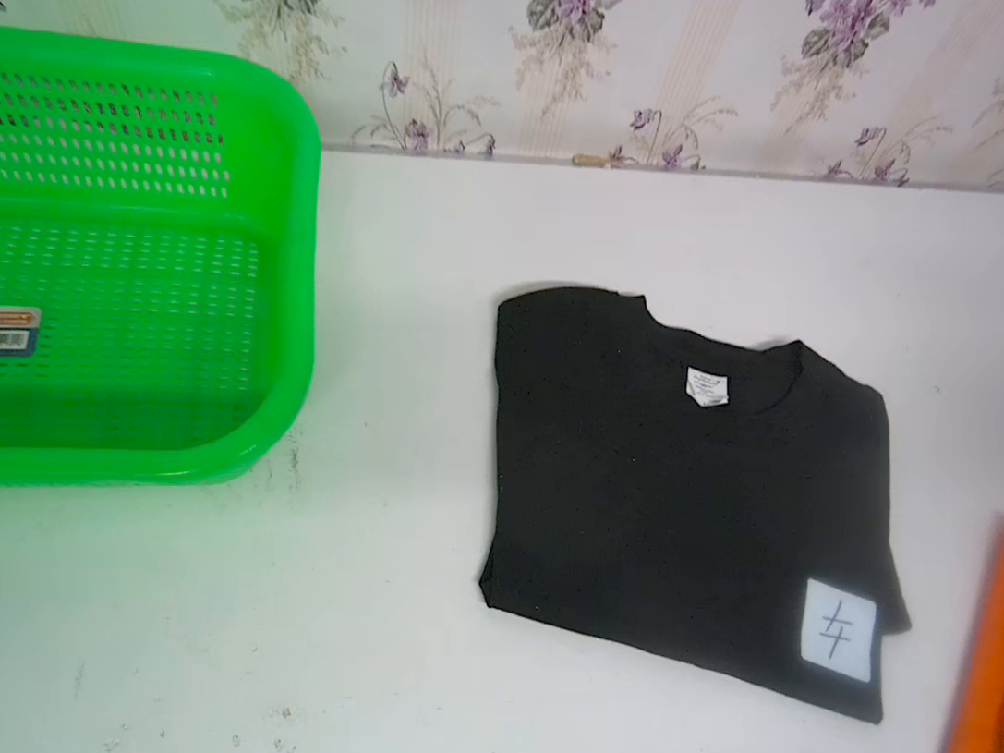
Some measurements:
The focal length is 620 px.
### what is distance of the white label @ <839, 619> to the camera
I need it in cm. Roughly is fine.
Approximately 41 centimeters.

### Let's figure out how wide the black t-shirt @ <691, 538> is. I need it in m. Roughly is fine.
I'd say 0.28 meters.

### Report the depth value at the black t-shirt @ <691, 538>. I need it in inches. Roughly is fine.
Approximately 16 inches.

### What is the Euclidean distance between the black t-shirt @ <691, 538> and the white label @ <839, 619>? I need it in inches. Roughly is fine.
My estimate is 4 inches.

